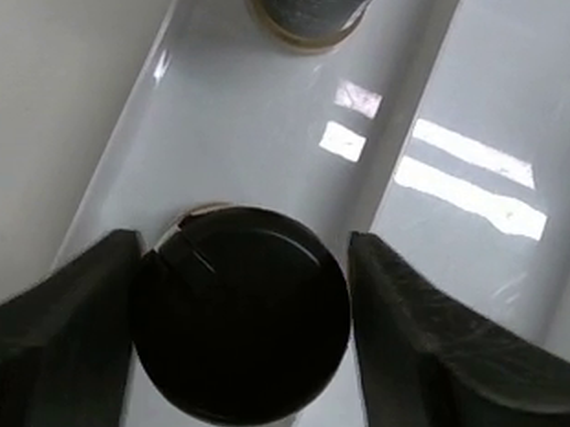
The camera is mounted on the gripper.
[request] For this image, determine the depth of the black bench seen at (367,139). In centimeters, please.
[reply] not found
[request] At which pixel can you see a black-capped spice bottle, and how far away, in centimeters?
[reply] (239,332), 13.2 centimetres
[request] does point (66,380) sit further than 20 centimetres away from the lens
(Y/N)
[reply] N
[request] Find a white tray. Give the pixel, then the depth in centimeters.
[reply] (541,30), 25.7 centimetres
[request] Need depth of point (459,125) from the camera. In centimeters, please.
[reply] 25.1 centimetres
